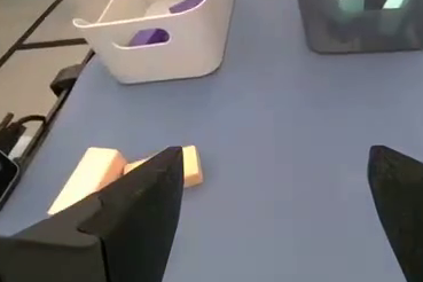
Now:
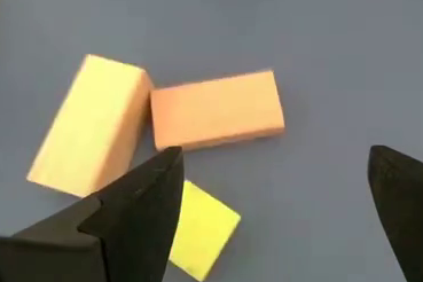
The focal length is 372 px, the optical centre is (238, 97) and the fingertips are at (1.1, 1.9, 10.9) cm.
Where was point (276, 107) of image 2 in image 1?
[194, 163]
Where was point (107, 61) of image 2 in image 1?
[98, 149]
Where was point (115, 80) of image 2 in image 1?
[101, 157]
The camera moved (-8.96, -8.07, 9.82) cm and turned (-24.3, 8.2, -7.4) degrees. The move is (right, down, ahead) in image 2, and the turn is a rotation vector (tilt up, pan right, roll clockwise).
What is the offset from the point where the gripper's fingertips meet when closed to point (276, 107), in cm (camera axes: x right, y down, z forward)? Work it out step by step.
Same point in image 1: (194, 163)
Lens distortion: small
With the camera's turn undone = (194, 163) rotated by (24.3, -8.2, 7.4) degrees = (139, -8)
Parallax in x = 139 - 276 = -137 px
Pixels from centre = 139 - 238 = -99 px
Depth = (focal length * move right - pixels from centre * move ahead) / parallax = (372 * (-8.96) - (-99) * 9.82) / (-137) = (-3333.12 - (-972.18)) / (-137) = -2360.94 / (-137) = 17.2 cm
Right of the camera = (x - centre x) * depth / focal length = (276 - 238) * 17.2 / 372 = 1.8 cm
Down from the camera = (y - centre y) * depth / focal length = (107 - 97) * 17.2 / 372 = 0.5 cm
From the fingertips = (right, down, depth) - fingertips = (1.8, 0.5, 17.2) - (1.1, 1.9, 10.9) = (0.7, -1.4, 6.3) cm
Would closing now pinch that exact spot? no
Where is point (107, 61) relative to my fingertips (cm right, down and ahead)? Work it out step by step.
Same point in image 1: (98, 149)
Lens distortion: small
With the camera's turn undone = (98, 149) rotated by (24.3, -8.2, 7.4) degrees = (29, -39)
Parallax in y = -39 - 61 = -100 px
Pixels from centre = -39 - 97 = -136 px
Depth = (focal length * move down - pixels from centre * move ahead) / parallax = (372 * (-8.07) - (-136) * 9.82) / (-100) = (-3002.04 - (-1335.52)) / (-100) = -1666.52 / (-100) = 16.7 cm
Right of the camera = (x - centre x) * depth / focal length = (107 - 238) * 16.7 / 372 = -5.9 cm
Down from the camera = (y - centre y) * depth / focal length = (61 - 97) * 16.7 / 372 = -1.6 cm
From the fingertips = (right, down, depth) - fingertips = (-5.9, -1.6, 16.7) - (1.1, 1.9, 10.9) = (-7.0, -3.5, 5.8) cm
Would closing now pinch that exact spot? no
